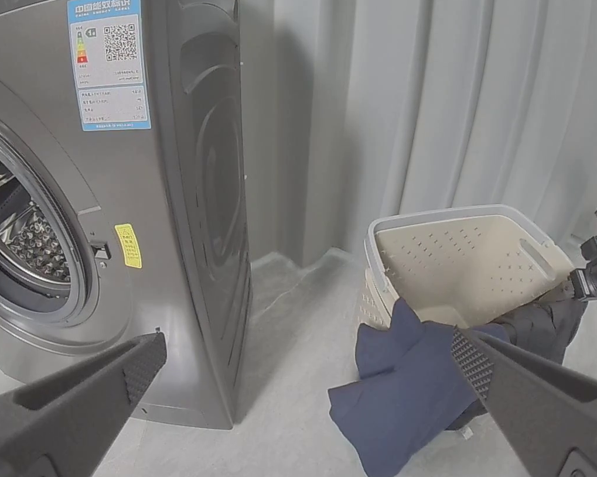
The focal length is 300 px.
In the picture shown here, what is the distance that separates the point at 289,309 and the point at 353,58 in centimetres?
70.7

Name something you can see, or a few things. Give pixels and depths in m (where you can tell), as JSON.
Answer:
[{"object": "cream laundry basket", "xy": [454, 219], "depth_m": 0.633}, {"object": "drum", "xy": [16, 226]}, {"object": "dark grey garment", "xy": [548, 324]}, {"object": "grey washing machine", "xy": [91, 122], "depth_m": 0.214}, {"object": "navy garment", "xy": [398, 402]}]

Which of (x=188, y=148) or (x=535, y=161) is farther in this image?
(x=535, y=161)

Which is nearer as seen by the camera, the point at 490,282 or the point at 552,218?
the point at 490,282

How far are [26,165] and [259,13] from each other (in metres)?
0.606

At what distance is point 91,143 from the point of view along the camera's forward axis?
22.6 centimetres

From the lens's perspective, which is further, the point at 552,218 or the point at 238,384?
the point at 552,218

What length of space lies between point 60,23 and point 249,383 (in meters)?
0.711

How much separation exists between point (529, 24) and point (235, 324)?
1.050m

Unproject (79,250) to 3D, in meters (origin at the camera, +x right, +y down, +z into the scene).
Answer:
(-0.249, 0.022, 0.307)

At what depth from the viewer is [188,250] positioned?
1.040 ft

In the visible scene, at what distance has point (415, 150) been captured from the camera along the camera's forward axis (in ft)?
2.759

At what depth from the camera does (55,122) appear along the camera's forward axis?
0.697ft

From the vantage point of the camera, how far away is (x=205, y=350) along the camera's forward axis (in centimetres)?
40.0

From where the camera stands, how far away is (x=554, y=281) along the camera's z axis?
481 millimetres

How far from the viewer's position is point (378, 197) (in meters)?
0.866

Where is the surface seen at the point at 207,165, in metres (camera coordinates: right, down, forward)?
(-0.111, -0.086, 0.353)

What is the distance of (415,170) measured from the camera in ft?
2.854
